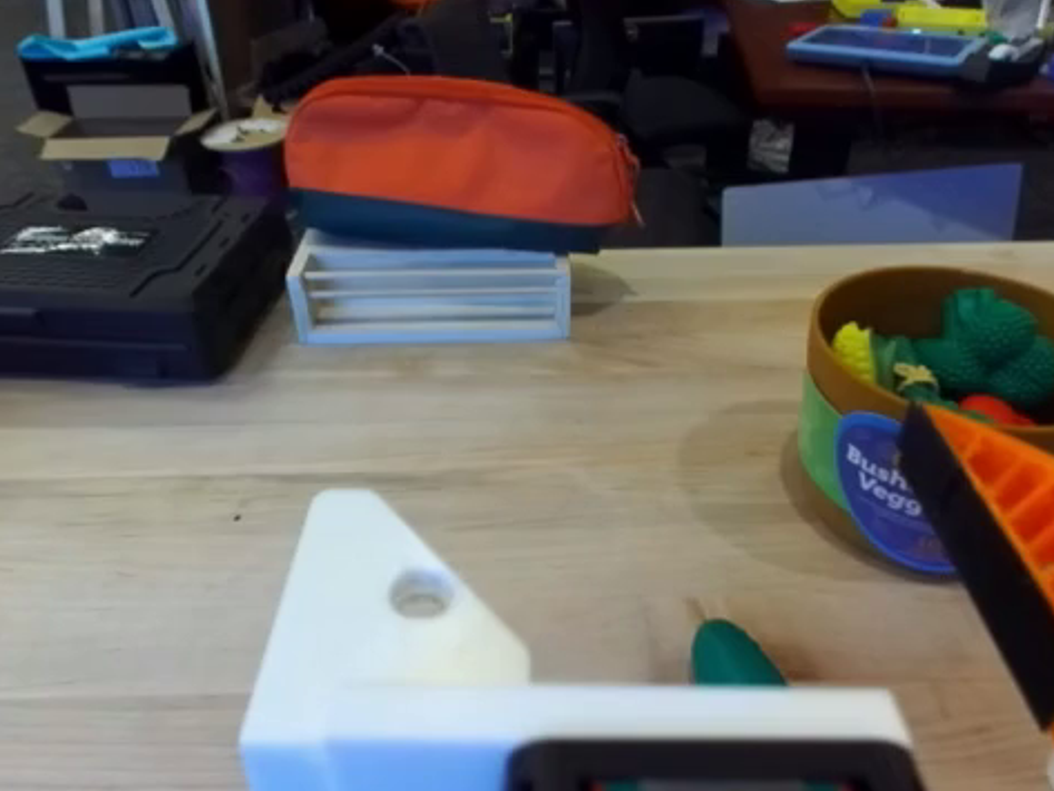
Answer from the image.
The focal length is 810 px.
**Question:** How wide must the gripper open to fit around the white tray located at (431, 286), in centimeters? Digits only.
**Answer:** 6.0

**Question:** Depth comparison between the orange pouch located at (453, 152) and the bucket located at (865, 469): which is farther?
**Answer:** orange pouch

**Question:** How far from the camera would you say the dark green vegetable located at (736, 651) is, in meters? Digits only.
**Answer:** 0.315

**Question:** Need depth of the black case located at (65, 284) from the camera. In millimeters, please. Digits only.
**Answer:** 479

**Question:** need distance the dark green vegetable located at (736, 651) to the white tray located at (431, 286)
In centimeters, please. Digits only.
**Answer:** 31.8

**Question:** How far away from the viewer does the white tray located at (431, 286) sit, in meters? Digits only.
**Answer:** 0.539

